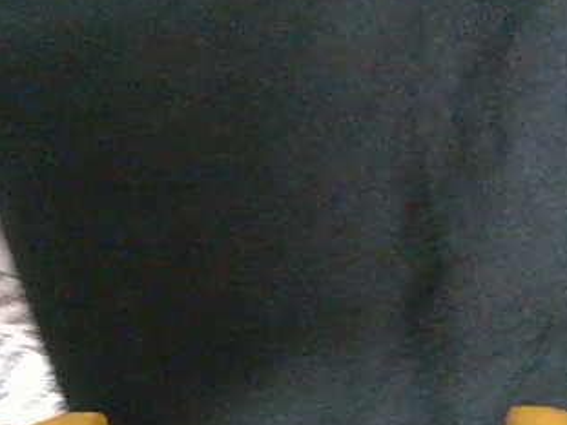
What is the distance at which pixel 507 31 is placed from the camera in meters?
0.15

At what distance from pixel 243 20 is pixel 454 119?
5.1 centimetres

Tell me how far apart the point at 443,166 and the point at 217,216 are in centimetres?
5.0

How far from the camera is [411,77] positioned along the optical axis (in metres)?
0.15

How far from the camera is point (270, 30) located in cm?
14.9

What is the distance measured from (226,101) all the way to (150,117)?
0.02m

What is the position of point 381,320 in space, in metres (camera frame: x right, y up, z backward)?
(0.022, -0.023, -0.157)

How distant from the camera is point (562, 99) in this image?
0.16 meters

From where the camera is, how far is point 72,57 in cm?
14.5

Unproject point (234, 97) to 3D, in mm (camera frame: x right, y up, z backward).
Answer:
(-10, 24, -149)

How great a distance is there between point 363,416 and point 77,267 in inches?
2.75

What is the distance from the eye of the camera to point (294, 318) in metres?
0.15

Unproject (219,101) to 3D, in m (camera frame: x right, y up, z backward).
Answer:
(-0.013, 0.024, -0.149)

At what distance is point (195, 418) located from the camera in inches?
6.05

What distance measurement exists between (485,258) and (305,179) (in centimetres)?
4.4

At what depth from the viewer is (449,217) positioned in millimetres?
156

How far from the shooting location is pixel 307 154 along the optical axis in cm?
15.2

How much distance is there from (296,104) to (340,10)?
2.3cm
